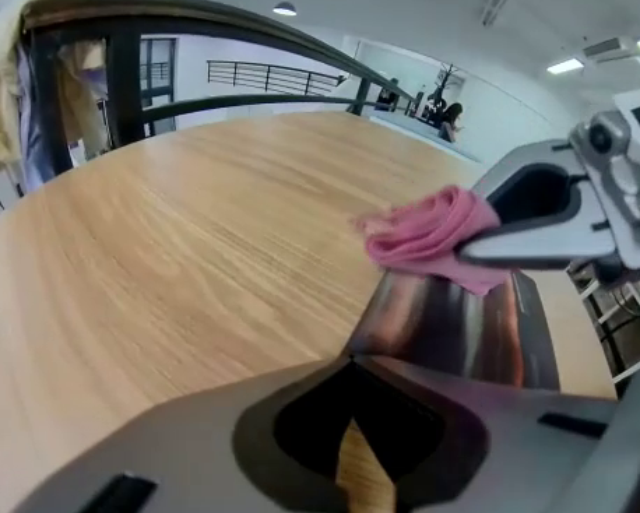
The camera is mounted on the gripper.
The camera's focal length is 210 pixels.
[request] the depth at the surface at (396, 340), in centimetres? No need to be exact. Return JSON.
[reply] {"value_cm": 13}
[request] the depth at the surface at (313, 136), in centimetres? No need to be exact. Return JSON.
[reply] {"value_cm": 41}
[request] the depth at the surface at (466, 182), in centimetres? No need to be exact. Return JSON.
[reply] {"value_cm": 45}
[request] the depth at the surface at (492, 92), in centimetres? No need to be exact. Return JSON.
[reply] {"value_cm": 258}
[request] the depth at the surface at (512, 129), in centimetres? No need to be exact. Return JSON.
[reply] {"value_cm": 272}
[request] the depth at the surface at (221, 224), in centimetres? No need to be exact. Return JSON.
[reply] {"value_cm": 17}
